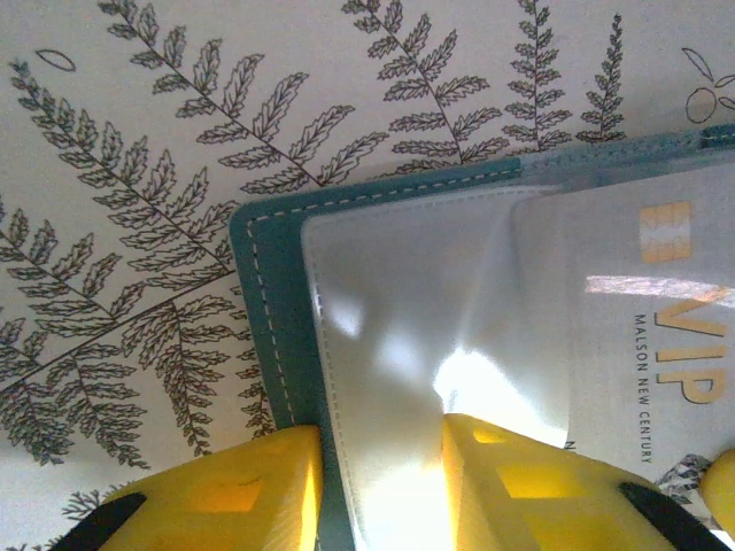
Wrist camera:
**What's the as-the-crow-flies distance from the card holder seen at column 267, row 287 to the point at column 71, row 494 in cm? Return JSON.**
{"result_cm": 5.4}

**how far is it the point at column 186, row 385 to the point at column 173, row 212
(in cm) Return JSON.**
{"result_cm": 3.3}

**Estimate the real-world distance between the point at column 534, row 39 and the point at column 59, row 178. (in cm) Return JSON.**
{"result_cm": 9.1}

